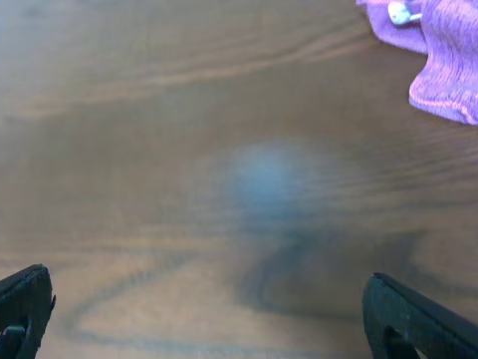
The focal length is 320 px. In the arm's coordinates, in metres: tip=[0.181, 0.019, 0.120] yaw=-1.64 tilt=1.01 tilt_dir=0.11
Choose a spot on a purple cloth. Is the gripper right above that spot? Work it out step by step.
Purple cloth: at (469, 88)
Spot straight below the gripper: (262, 340)
Gap right in the image ≈ 0.167 m
Gap up in the image ≈ 0.162 m
Image right, in the arm's axes = (cos(yaw), sin(yaw)) = (cos(-1.64), sin(-1.64)) = (-0.069, -0.998)
Image up, in the arm's axes = (-sin(yaw), cos(yaw)) = (0.998, -0.069)
Move = gap right × image right + gap up × image up = 0.167 × (-0.069, -0.998) + 0.162 × (0.998, -0.069) = (0.150, -0.178) m
New position = tip + move = (0.181, 0.019) + (0.150, -0.178) = (0.331, -0.159) m
Length of the move = √(0.150² + (-0.178)²) = 0.233 m
Lined up (within 0.02 m)? 0.233 ≥ 0.02, so no
